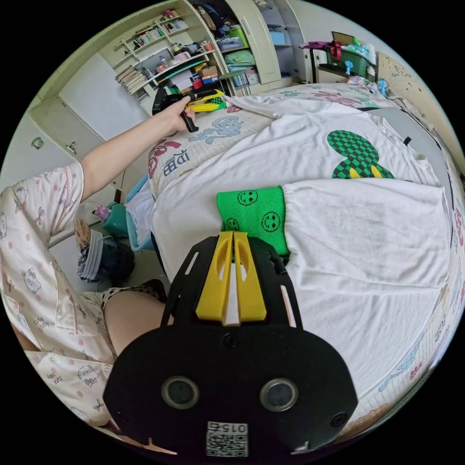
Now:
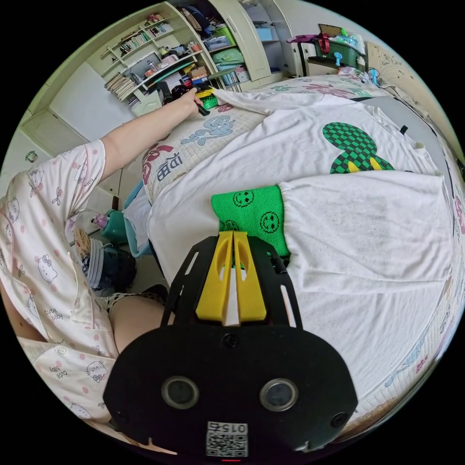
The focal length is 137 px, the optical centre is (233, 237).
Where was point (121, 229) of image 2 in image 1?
[122, 222]
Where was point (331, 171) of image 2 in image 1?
[333, 176]
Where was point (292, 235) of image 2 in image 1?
[292, 235]
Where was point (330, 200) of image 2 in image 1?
[330, 204]
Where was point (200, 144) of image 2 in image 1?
[208, 143]
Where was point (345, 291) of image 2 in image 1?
[341, 291]
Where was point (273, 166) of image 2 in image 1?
[278, 168]
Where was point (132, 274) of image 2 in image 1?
[130, 268]
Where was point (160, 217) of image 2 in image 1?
[164, 211]
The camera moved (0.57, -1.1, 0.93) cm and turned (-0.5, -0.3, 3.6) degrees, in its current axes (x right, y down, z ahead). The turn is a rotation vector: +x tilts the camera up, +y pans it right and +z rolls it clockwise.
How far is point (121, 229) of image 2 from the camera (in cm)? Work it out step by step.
In image 1: (122, 222)
Lens distortion: too large to triangulate
Depth by eye ≈ 134.8 cm
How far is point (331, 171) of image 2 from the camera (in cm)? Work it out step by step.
In image 1: (333, 176)
Lens distortion: too large to triangulate
Depth by eye ≈ 23.1 cm
